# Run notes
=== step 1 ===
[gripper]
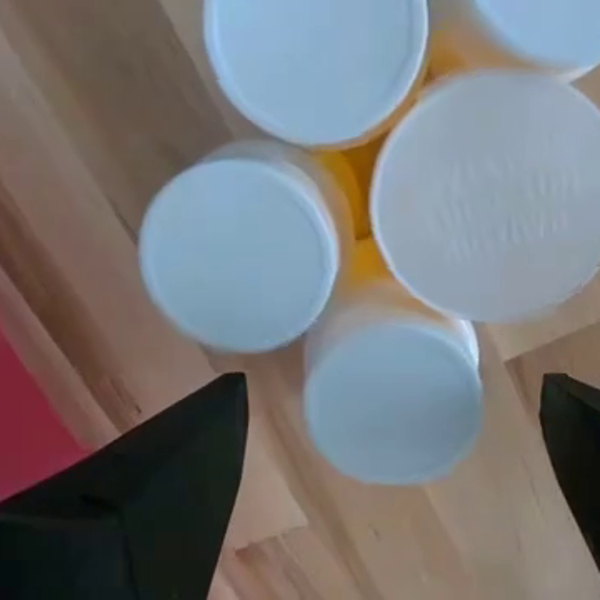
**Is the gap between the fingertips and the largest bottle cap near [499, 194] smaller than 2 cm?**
No.

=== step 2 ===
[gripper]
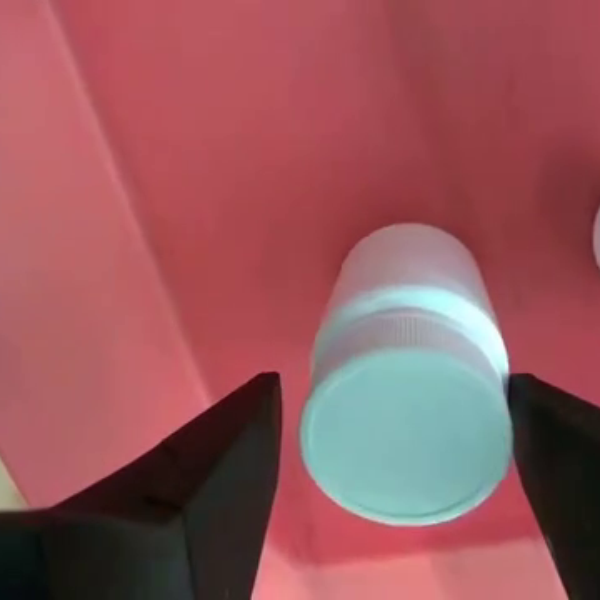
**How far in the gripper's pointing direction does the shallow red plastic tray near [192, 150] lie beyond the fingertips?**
5.6 cm more.

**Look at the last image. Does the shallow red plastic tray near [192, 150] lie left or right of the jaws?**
For the shallow red plastic tray near [192, 150], it's left.

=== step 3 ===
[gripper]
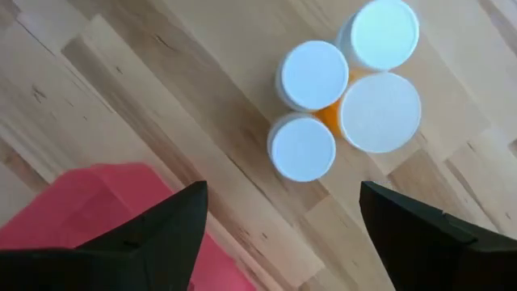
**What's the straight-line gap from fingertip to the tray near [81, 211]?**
About 20.5 cm from the tray near [81, 211].

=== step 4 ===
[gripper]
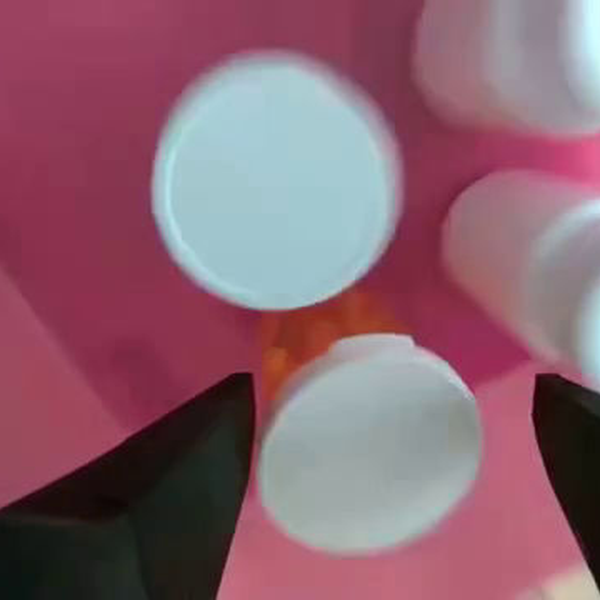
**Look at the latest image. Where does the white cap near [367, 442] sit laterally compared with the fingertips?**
Roughly 0.7 cm left for the white cap near [367, 442].

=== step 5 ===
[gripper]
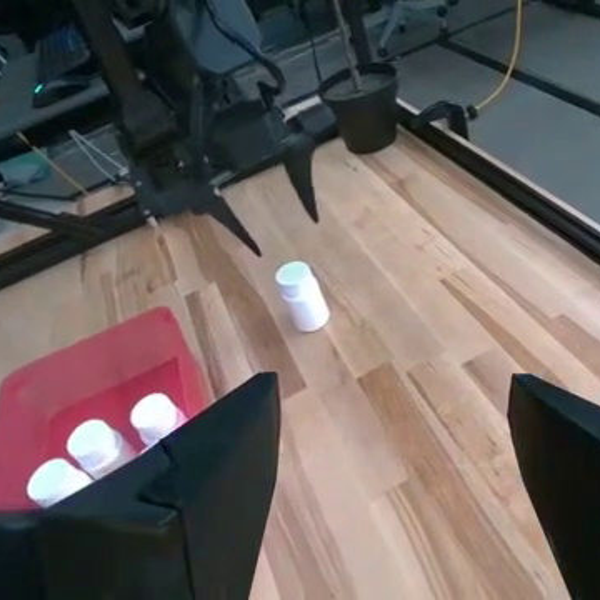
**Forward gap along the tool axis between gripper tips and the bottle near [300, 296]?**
41.9 cm forward.

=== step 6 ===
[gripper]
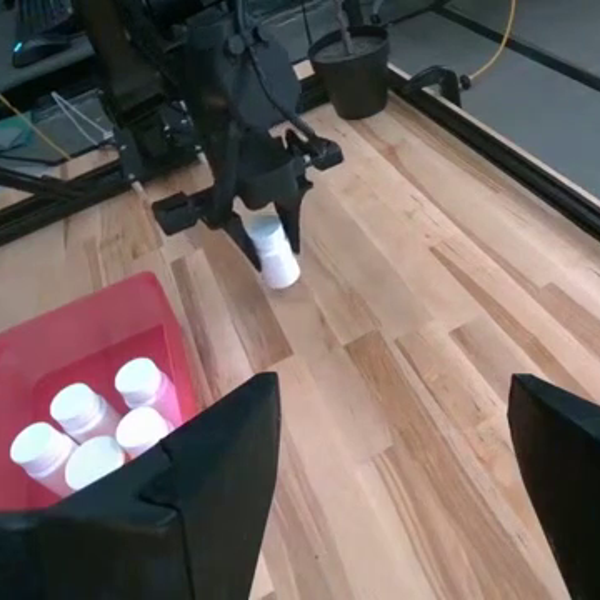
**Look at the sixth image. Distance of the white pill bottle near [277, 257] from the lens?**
53.8 cm from the camera.

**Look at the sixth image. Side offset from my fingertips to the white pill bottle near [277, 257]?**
8.4 cm left, approximately.

